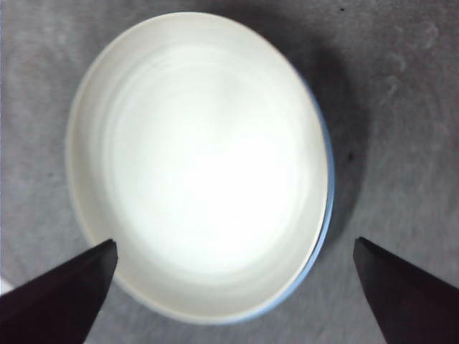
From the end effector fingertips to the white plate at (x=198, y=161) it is 13.2cm.
